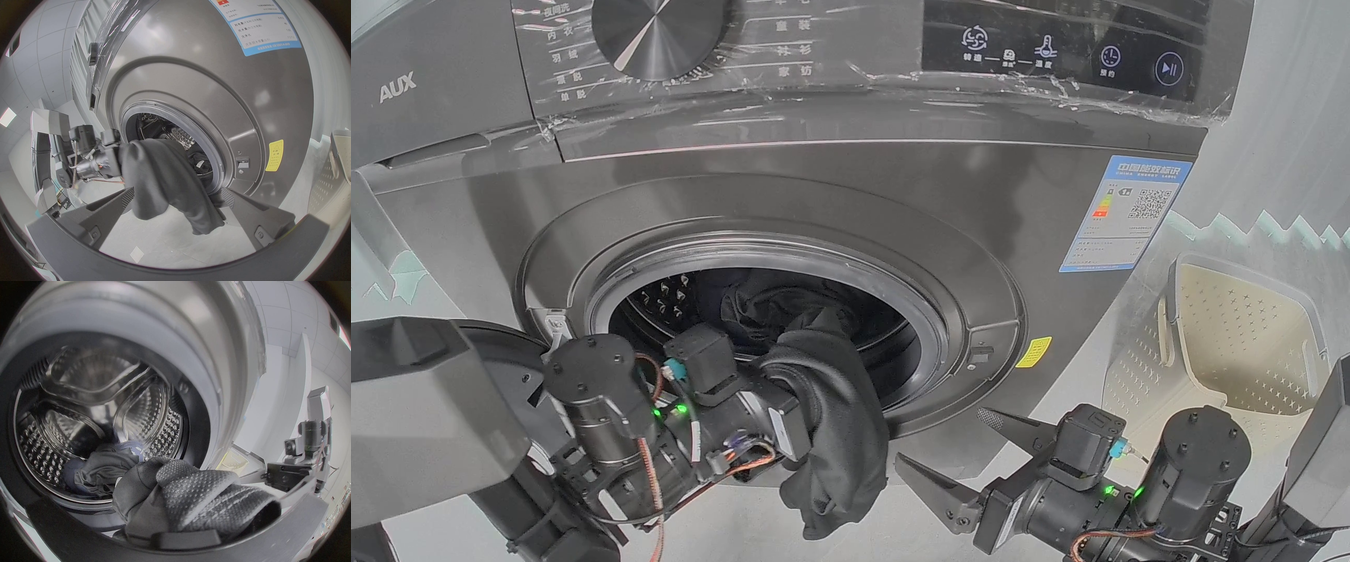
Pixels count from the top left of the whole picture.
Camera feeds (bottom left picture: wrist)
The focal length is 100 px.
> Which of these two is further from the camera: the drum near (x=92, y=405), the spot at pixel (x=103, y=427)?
The spot at pixel (x=103, y=427).
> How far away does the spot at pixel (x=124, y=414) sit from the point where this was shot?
31.1 cm.
